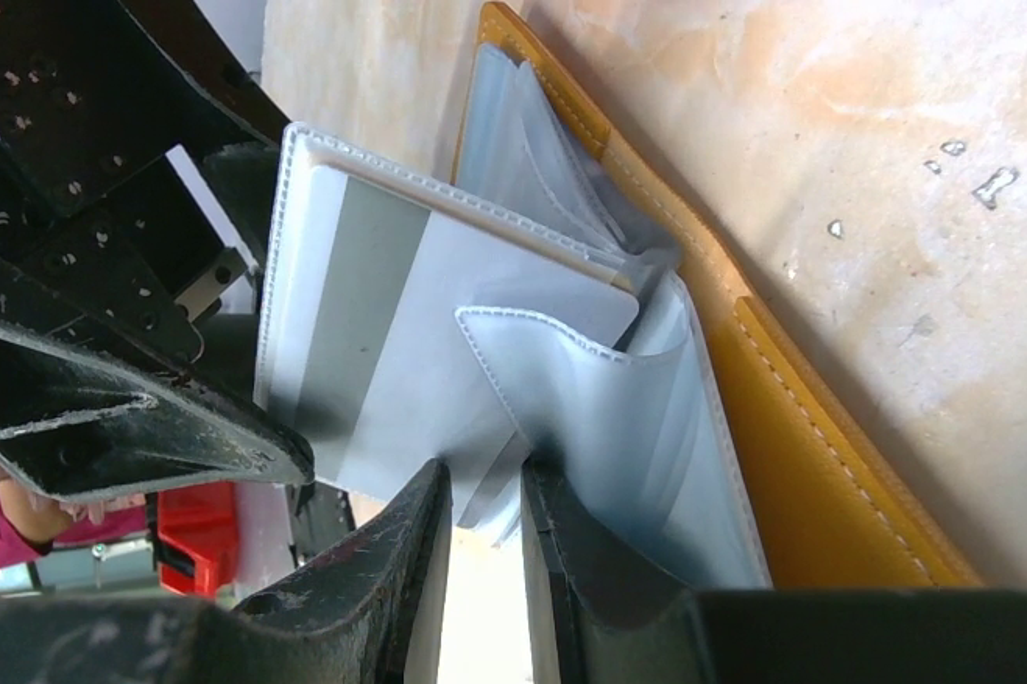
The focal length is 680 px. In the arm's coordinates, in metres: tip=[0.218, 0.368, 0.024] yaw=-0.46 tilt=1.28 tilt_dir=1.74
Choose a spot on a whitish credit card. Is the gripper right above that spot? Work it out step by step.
Whitish credit card: pixel (399, 335)
Spot straight below the gripper: (488, 471)
Gap right in the image ≈ 0.018 m (measured in the arm's xy plane; from this camera angle, the point appears left of the landing spot)
Gap up in the image ≈ 0.028 m
Image right, in the arm's axes = (cos(yaw), sin(yaw)) = (cos(-0.46), sin(-0.46)) = (0.896, -0.444)
Image up, in the arm's axes = (-sin(yaw), cos(yaw)) = (0.444, 0.896)
Move = gap right × image right + gap up × image up = 0.018 × (0.896, -0.444) + 0.028 × (0.444, 0.896) = (0.029, 0.017) m
Target = tip + move = (0.218, 0.368) + (0.029, 0.017) = (0.247, 0.385) m
Distance to move = √(0.029² + 0.017²) = 0.034 m
Lined up (within 0.02 m)? 0.034 ≥ 0.02, so no
